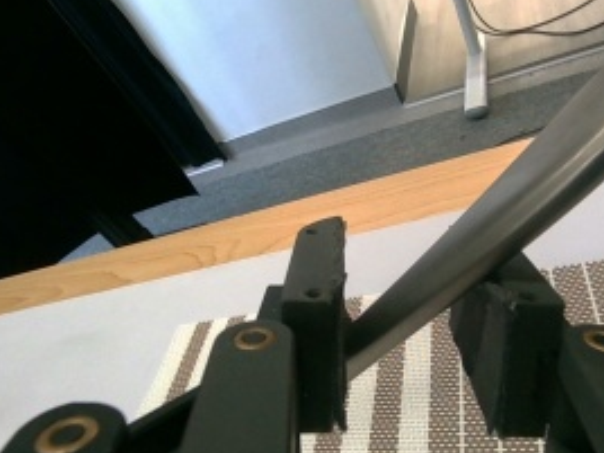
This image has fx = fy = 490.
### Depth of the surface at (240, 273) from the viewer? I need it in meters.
Around 0.293 m.

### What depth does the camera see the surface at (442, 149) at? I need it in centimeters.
Around 137.8 cm.

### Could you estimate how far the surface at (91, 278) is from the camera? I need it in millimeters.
Around 430 mm.

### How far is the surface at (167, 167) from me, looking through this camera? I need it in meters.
Around 1.452 m.

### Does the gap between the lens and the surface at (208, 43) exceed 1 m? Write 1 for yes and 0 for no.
1

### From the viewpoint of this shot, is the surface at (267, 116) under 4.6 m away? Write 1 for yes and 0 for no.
1

